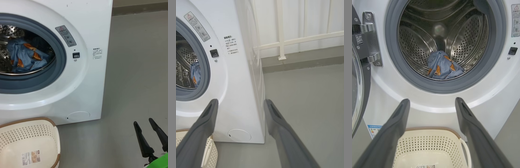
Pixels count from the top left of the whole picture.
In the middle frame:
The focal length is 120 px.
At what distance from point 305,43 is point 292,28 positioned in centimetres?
21.1

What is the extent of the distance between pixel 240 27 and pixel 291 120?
1.742 feet

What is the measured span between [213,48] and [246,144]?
449mm

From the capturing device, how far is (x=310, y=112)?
66.7 centimetres

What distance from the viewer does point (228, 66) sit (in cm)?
30.9

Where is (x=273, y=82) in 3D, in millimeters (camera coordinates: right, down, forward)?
(105, -9, 979)

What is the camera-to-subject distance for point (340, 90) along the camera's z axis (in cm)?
79.1

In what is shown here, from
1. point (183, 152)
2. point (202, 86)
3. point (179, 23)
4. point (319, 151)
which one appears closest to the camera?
point (183, 152)

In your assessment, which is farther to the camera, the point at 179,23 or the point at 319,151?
the point at 319,151

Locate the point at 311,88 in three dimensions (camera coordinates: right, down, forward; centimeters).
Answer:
(33.9, 3.3, 85.1)

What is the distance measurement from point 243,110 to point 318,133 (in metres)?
0.369

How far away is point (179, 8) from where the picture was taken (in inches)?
9.49

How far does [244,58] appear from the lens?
296 millimetres

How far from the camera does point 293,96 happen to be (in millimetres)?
801

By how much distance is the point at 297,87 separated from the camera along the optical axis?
87.7cm

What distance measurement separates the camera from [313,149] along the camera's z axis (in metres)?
0.496

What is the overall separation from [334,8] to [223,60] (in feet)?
3.555

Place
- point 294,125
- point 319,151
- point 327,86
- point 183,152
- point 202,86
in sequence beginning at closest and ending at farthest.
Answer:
point 183,152 → point 202,86 → point 319,151 → point 294,125 → point 327,86

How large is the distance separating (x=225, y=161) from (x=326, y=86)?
0.758 metres

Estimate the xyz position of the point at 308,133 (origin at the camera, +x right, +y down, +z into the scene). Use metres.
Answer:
(0.214, 0.221, 0.561)

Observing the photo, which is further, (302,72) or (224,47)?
(302,72)

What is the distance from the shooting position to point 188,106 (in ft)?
1.407

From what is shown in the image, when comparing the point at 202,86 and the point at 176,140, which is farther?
the point at 176,140
